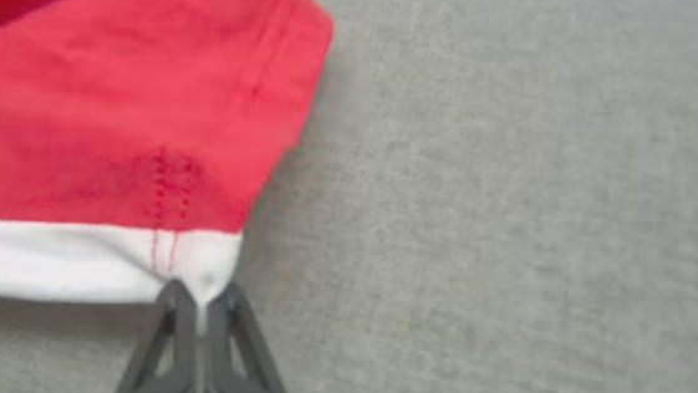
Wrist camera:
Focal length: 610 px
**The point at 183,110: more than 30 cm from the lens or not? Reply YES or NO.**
NO

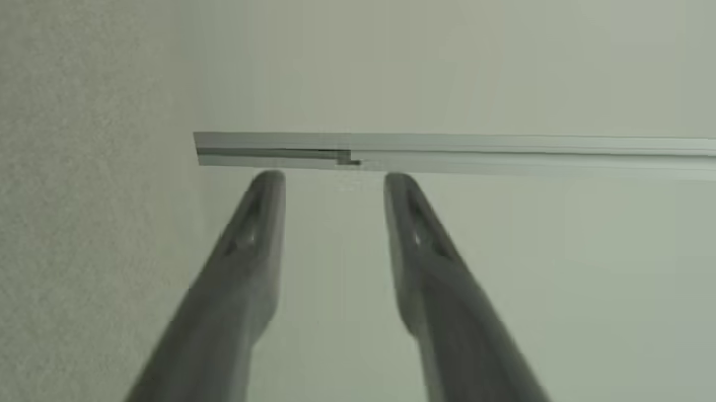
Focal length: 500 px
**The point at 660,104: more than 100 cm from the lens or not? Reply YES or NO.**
NO

